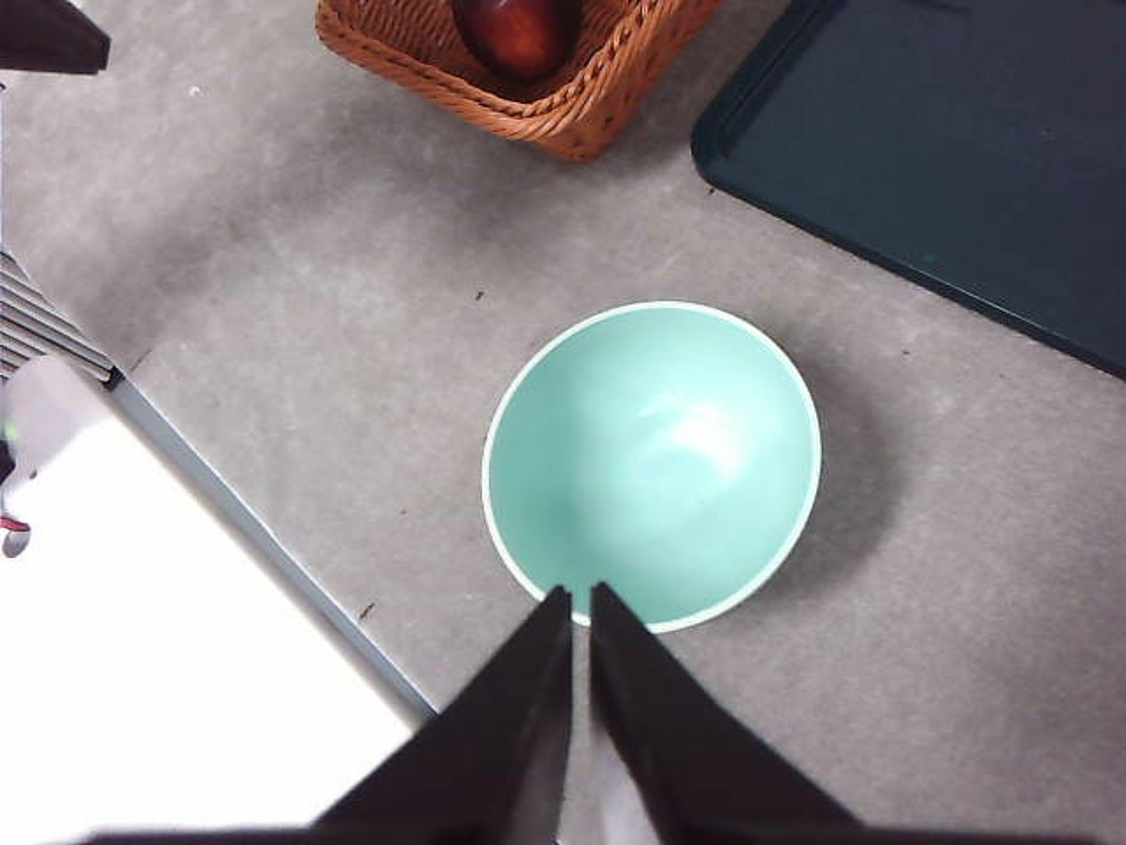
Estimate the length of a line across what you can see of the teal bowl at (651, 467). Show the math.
Actual span ≈ 12.2 cm
Opposite edges: (482, 467), (818, 467)
Span in pixels = 818 − 482 = 336 px
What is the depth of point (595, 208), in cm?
39.2
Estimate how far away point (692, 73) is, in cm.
40.3
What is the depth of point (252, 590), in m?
0.375
